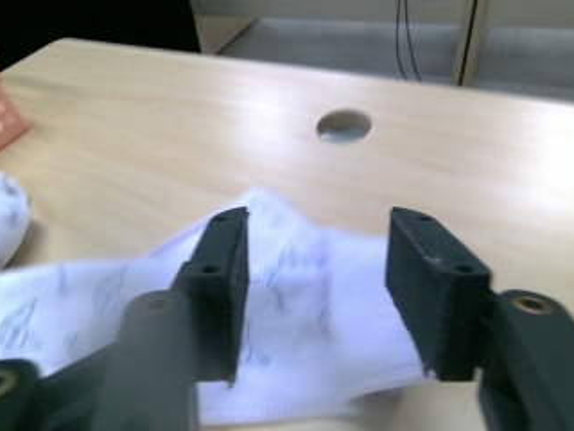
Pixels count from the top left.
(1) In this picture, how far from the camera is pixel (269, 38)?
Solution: 1863 mm.
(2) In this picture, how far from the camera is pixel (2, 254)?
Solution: 294 mm.
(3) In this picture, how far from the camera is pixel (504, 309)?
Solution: 65 mm.
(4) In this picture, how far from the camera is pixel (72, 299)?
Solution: 232 mm.
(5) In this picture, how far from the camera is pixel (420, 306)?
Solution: 83 mm.
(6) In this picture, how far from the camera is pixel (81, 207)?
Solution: 341 mm.
